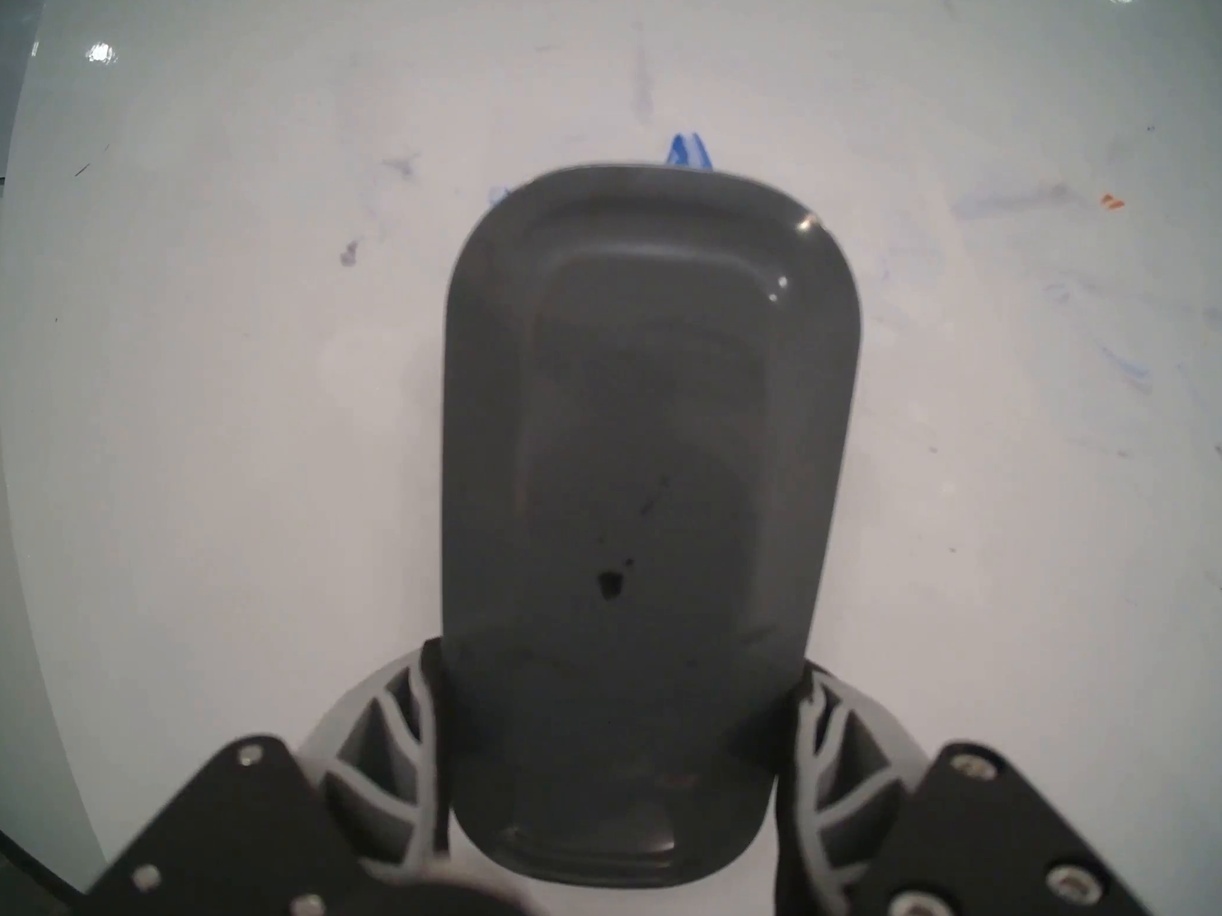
- Judging by the image, how wide do you think the dark grey eraser located at (x=649, y=497) is? No need to be exact. Use a full sentence.
- The estimated width of the dark grey eraser located at (x=649, y=497) is 63 millimetres.
